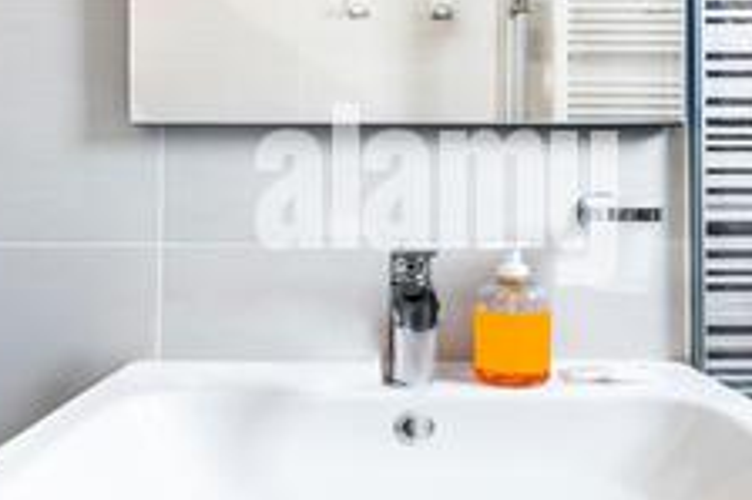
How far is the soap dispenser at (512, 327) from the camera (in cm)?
87.5
